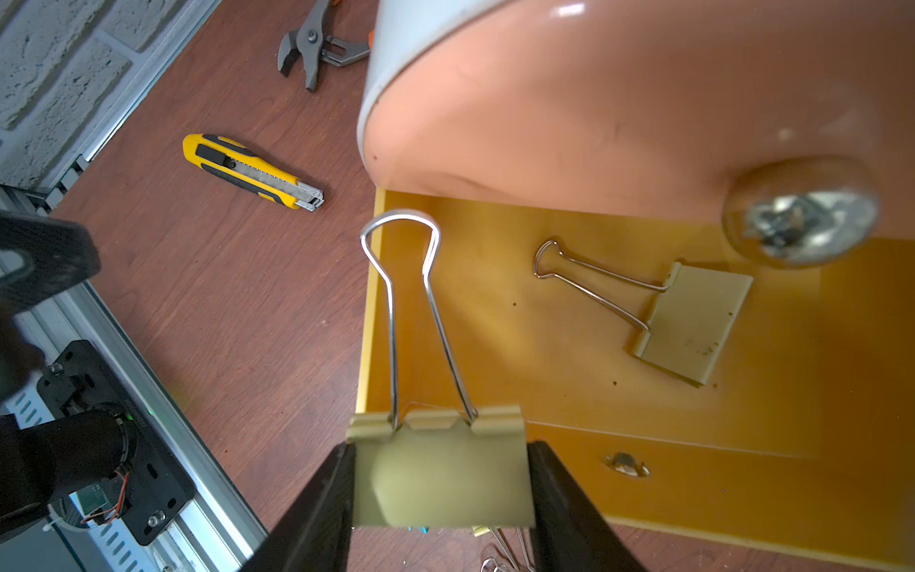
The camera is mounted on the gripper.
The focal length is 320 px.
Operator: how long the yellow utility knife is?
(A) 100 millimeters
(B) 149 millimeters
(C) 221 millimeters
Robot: B
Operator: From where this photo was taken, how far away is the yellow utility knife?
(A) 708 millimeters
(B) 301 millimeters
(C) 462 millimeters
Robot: B
